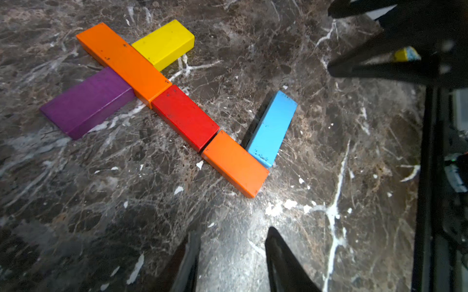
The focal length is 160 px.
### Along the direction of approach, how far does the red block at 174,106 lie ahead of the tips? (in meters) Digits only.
0.088

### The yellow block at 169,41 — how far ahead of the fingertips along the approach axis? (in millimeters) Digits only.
137

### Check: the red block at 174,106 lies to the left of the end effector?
yes

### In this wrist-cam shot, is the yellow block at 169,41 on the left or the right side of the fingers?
left

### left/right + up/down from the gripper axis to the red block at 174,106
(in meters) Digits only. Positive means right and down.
[-0.051, -0.046]

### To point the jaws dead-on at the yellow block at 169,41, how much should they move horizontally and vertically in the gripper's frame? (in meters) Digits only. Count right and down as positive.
[-0.064, -0.098]

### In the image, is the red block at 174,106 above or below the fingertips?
above

